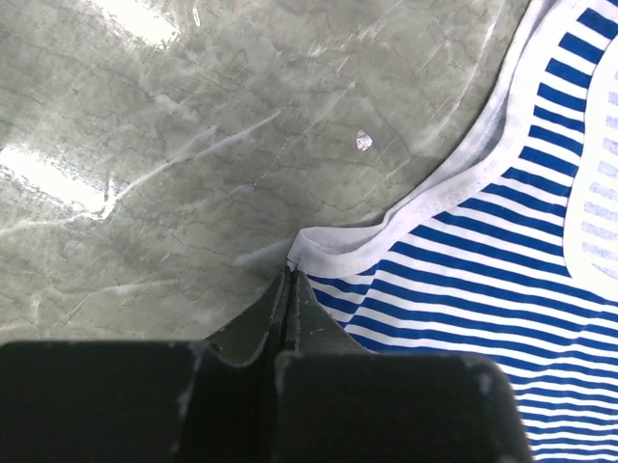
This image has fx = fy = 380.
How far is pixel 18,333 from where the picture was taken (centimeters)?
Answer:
13.1 cm.
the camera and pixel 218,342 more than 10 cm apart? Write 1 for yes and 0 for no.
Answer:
0
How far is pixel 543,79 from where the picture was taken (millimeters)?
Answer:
I'd say 149 mm.
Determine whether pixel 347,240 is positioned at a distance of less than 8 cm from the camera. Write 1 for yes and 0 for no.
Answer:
0
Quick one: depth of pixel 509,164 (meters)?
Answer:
It's about 0.157 m away.
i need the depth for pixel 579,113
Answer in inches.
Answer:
Looks like 6.2 in.
